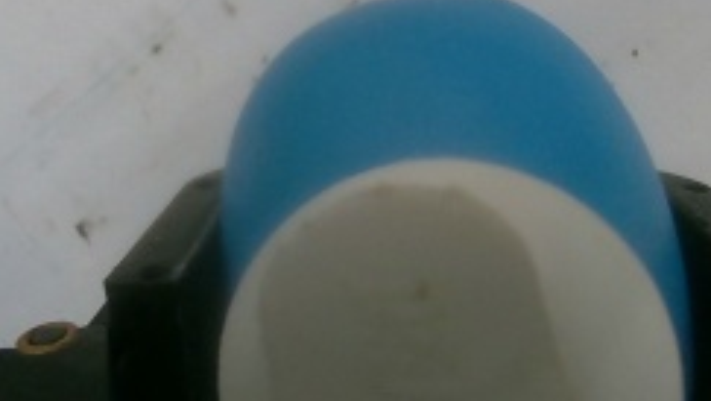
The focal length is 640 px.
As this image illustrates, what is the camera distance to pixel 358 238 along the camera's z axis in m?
0.061

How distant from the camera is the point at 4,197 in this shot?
25.6cm

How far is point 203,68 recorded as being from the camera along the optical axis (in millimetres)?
239

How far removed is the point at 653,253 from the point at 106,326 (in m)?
0.066

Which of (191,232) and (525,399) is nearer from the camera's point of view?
(525,399)

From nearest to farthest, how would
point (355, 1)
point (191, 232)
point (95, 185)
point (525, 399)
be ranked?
1. point (525, 399)
2. point (191, 232)
3. point (355, 1)
4. point (95, 185)

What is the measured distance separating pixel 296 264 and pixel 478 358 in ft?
0.064

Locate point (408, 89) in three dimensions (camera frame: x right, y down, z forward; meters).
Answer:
(0.006, -0.013, 0.076)

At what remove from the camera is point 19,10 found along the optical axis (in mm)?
247

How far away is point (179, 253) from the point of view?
7.8 centimetres

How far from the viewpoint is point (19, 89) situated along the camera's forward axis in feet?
0.822

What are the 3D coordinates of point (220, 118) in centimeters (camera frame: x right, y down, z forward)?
(-5.0, -3.1, 24.0)

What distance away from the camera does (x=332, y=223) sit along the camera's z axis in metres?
0.061

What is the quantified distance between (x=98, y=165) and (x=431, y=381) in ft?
0.717

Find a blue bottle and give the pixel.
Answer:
(449,147)

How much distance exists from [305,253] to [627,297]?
3.2 cm

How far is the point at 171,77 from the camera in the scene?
241 millimetres

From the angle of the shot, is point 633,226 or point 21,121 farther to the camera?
point 21,121
